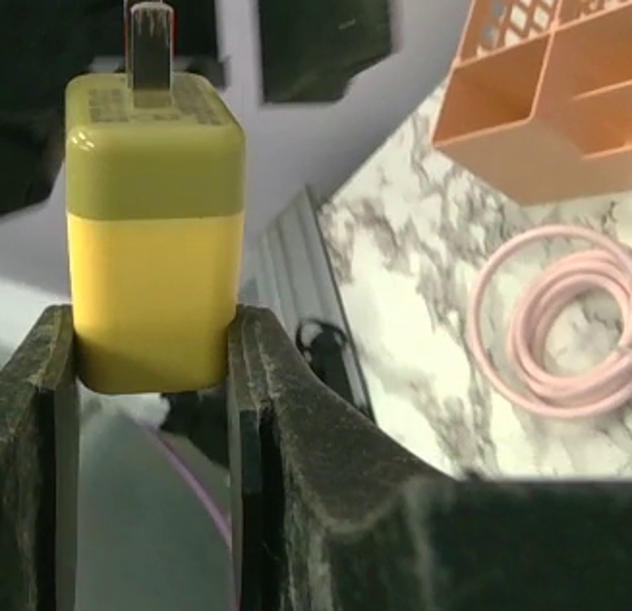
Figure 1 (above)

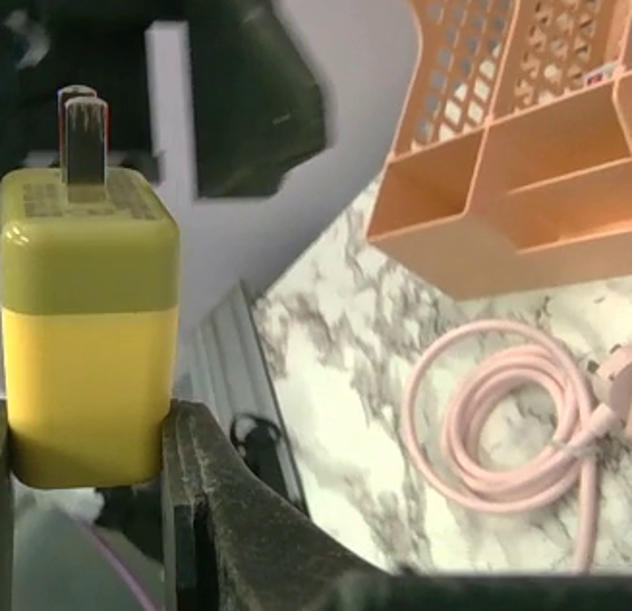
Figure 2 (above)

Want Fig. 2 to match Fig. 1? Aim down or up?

Down

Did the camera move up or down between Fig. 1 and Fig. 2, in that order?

Up

